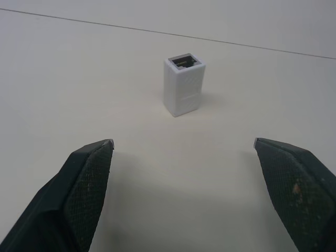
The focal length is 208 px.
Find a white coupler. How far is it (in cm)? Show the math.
Pixel: (182, 86)
Opposite edges: (182, 114), (185, 54)
Apparent size = √((185 − 182)² + (114 − 54)²) = 60 px
Physical size ≈ 3.6 cm
Distance from the camera = focal length × physical size / apparent size = 208 × 3.6 / 60 = 12.5 cm
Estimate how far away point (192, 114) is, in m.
0.131
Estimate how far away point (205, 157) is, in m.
0.111
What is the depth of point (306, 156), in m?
0.071
